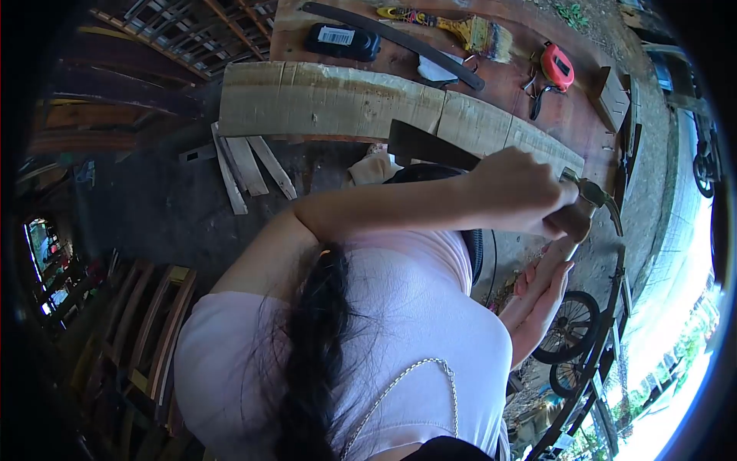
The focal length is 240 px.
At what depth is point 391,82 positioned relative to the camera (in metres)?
0.270

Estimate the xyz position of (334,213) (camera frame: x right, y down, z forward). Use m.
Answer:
(-0.040, -0.022, 0.249)

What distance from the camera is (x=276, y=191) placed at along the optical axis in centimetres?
130.3

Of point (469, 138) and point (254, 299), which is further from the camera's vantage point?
point (469, 138)

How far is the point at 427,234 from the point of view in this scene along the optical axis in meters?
0.303

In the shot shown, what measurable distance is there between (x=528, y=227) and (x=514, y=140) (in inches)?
7.30

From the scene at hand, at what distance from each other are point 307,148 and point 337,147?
161 millimetres

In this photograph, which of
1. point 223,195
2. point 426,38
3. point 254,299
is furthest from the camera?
point 223,195

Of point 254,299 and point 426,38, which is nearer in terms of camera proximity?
point 254,299

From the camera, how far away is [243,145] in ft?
3.533

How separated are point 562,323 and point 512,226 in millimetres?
1754

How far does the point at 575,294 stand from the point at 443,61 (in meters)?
2.145

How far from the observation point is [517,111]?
0.921ft

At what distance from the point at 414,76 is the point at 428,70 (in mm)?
23

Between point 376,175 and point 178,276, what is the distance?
77.05 inches

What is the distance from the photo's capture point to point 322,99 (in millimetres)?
282

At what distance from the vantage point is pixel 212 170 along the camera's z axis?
47.78 inches

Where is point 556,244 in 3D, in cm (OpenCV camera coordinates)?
(24.5, 1.4, 24.2)

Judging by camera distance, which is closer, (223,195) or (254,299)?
(254,299)

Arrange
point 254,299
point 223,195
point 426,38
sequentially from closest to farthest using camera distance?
point 254,299, point 426,38, point 223,195

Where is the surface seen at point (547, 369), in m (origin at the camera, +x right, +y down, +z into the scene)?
(1.747, 1.348, 1.552)

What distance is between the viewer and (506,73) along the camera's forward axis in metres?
0.256

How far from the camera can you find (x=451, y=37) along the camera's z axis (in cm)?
24.0
